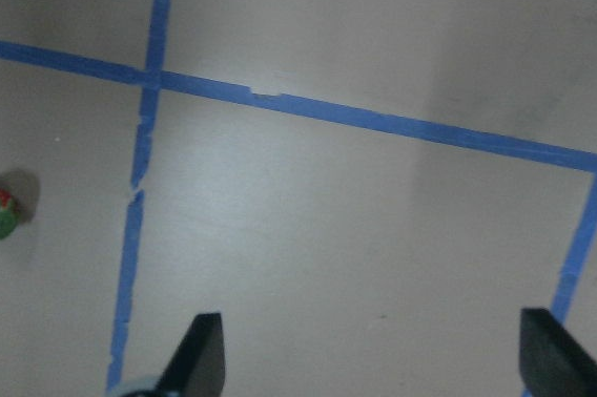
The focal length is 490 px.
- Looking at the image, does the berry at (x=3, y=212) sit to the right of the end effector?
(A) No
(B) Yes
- A
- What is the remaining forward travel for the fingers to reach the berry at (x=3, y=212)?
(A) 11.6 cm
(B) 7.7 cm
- A
